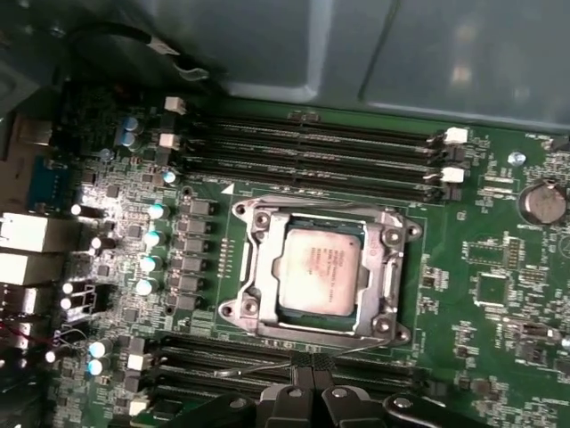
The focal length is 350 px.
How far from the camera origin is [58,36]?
0.15 meters

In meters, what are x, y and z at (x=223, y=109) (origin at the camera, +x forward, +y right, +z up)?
(0.201, -0.035, 0.063)

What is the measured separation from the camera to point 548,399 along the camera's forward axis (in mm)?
181

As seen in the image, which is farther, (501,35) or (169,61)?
(169,61)

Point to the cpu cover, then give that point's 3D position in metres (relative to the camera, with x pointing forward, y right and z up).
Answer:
[392, 267], at (0.184, 0.056, -0.025)

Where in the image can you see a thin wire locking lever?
[365,347]

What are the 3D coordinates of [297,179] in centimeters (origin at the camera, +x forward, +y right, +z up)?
(19.3, 0.7, 2.1)

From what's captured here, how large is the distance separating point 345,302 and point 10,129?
18.9cm

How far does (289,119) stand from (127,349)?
155 mm

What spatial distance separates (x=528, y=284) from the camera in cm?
18.6

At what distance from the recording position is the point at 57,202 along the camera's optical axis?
198 millimetres

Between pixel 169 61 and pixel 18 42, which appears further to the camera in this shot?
pixel 169 61

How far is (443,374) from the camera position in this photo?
0.18 meters

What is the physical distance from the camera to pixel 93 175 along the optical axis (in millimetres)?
200

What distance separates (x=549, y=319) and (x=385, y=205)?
0.10m

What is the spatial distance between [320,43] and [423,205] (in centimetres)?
10.1

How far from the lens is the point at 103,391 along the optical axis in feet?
0.63

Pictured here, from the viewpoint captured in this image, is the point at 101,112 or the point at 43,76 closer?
the point at 43,76

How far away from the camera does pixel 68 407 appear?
0.19 m
